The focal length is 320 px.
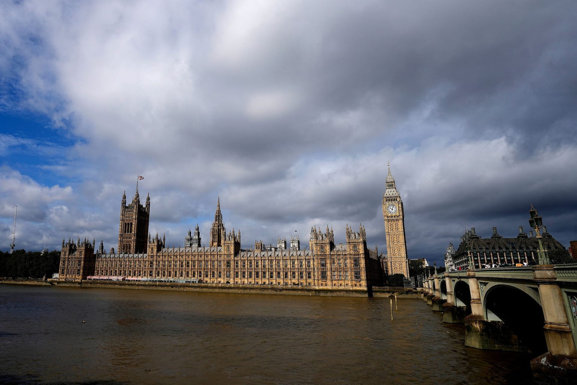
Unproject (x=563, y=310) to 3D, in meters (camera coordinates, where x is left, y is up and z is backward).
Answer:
(-16.56, -7.13, -19.52)

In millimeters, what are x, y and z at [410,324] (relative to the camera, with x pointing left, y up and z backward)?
(-19130, -20632, -50594)

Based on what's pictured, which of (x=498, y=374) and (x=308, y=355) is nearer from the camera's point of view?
(x=498, y=374)

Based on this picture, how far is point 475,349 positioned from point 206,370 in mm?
27267

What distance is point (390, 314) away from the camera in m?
63.1

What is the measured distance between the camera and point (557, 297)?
19766 millimetres

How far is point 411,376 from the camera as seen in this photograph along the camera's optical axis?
86.1 feet

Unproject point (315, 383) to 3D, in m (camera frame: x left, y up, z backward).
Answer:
(-2.00, -14.40, -24.39)

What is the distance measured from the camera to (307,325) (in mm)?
49031

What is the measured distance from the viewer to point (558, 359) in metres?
19.3

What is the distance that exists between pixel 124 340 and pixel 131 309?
31365 millimetres

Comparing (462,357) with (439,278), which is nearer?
(462,357)

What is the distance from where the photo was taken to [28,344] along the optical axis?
34.6 meters

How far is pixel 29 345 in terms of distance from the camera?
34.2 metres

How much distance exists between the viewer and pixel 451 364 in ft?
95.3

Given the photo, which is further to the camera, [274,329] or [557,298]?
[274,329]

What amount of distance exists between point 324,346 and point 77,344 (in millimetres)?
26897

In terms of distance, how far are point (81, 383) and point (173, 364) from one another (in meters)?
6.97

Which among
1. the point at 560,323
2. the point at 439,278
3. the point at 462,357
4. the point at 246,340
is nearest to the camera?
the point at 560,323

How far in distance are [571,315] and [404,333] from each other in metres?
27.4

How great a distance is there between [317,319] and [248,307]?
23754 mm

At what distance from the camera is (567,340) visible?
19.2 m

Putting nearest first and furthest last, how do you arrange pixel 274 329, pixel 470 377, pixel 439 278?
pixel 470 377
pixel 274 329
pixel 439 278
